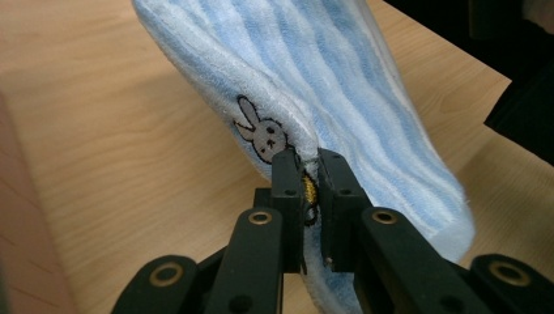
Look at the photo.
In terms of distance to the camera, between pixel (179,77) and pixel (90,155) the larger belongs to pixel (179,77).
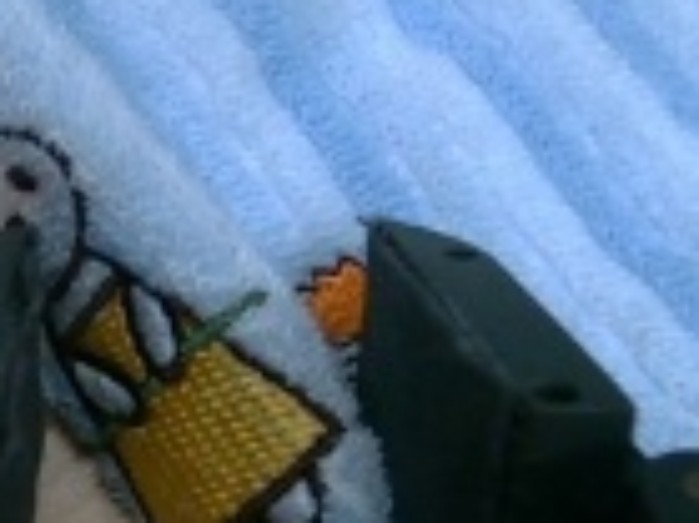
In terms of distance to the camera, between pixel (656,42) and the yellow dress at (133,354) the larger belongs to pixel (656,42).
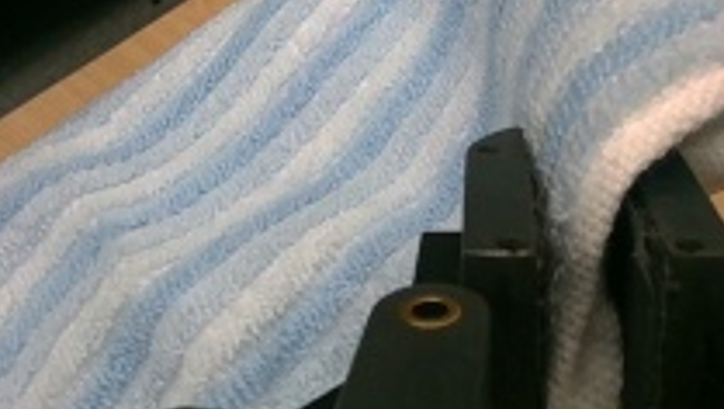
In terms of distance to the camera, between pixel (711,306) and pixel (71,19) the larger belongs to pixel (71,19).
